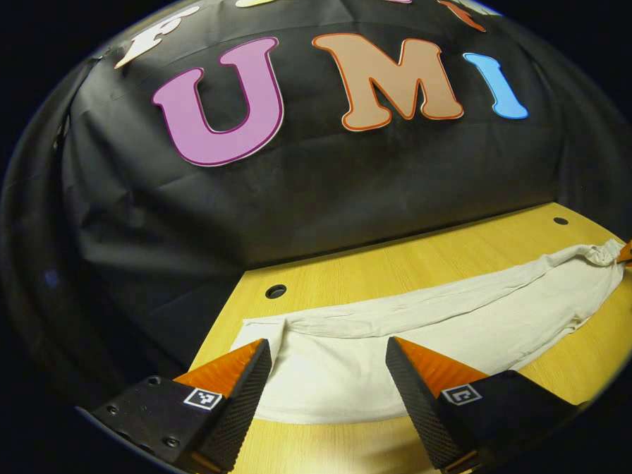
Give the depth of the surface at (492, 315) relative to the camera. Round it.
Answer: about 10 in
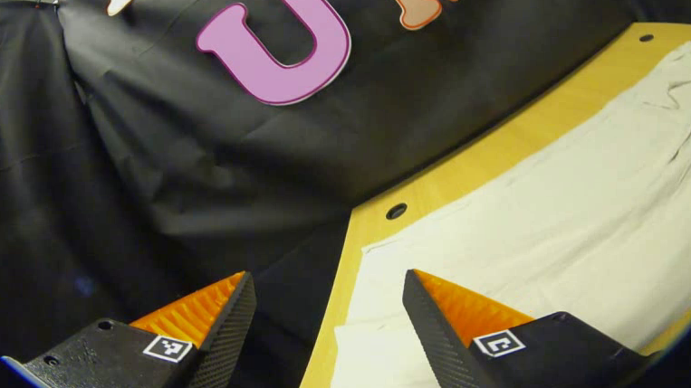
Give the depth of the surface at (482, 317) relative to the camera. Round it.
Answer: about 4 in
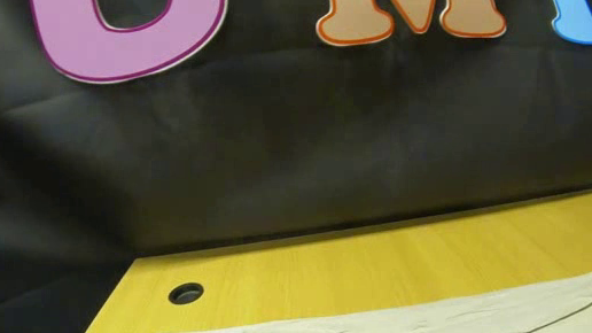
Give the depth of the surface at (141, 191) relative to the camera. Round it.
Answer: about 20 in
